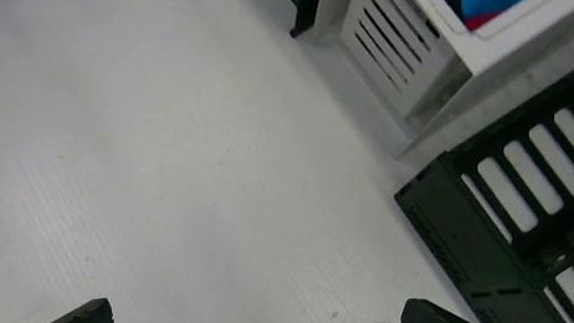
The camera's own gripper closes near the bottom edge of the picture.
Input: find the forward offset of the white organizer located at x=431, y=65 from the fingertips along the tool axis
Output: 0.159 meters
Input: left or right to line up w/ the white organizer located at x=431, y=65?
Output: Right
